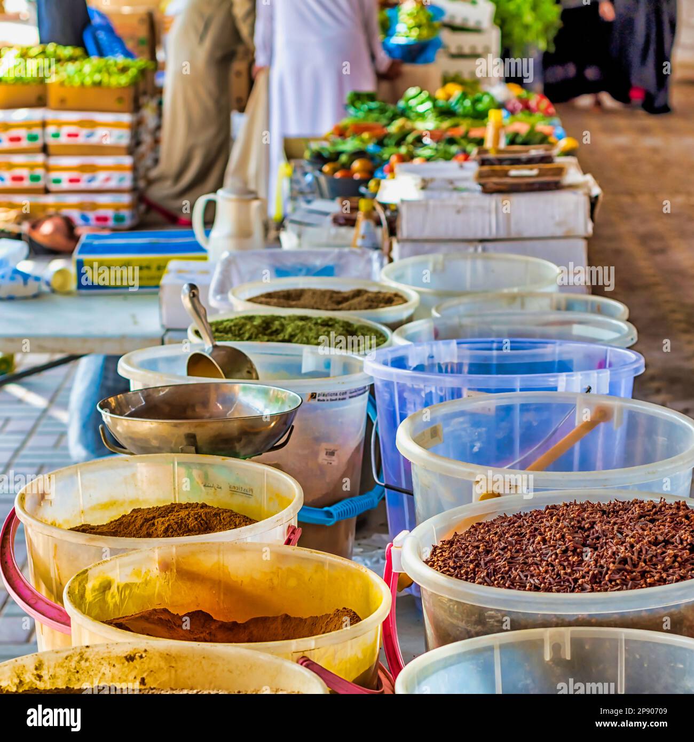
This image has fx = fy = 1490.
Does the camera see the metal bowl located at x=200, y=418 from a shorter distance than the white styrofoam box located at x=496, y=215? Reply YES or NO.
YES.
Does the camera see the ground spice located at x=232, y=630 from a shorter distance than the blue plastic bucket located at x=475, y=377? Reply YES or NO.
YES.
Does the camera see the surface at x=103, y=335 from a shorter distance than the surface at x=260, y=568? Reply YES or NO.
NO.
